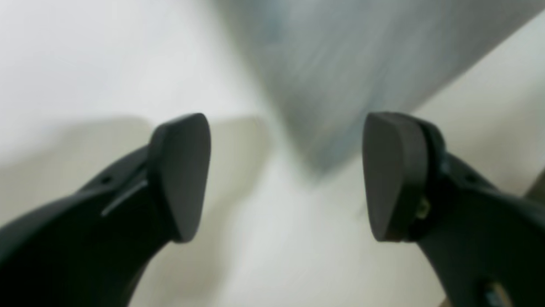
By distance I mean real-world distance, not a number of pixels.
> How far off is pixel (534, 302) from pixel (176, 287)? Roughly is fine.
Approx. 6 inches
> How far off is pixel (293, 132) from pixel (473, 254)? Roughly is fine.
Approx. 4 inches
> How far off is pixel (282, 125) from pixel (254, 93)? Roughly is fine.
Approx. 1 inch
